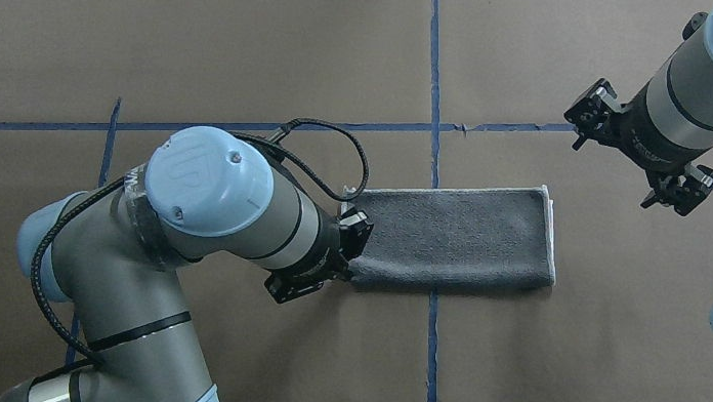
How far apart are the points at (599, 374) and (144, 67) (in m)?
0.683
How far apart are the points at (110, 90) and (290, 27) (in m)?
0.240
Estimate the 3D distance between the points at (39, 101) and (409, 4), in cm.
48.6
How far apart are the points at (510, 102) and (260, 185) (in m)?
0.467
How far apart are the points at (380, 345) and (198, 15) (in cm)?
50.6
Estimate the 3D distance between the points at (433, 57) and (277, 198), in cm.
44.9
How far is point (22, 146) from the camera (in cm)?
88.5
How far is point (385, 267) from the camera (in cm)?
81.6
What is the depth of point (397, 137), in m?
0.893
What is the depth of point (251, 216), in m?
0.516
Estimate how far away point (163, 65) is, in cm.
92.7
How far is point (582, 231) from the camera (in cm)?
85.2
